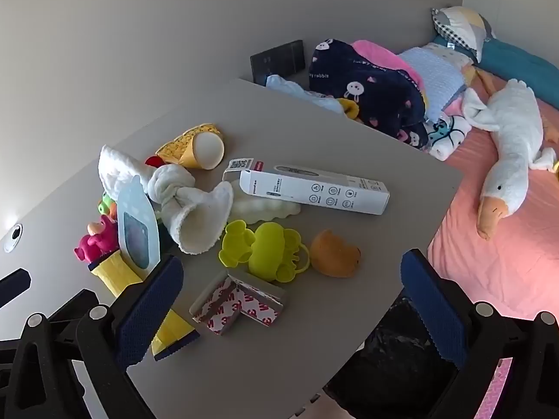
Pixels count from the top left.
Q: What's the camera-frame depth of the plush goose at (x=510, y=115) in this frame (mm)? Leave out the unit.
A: 674
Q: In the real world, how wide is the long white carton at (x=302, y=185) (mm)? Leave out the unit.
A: 35
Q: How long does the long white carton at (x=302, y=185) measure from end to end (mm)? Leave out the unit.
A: 165
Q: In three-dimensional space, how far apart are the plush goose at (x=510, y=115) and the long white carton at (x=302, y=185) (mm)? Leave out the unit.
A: 902
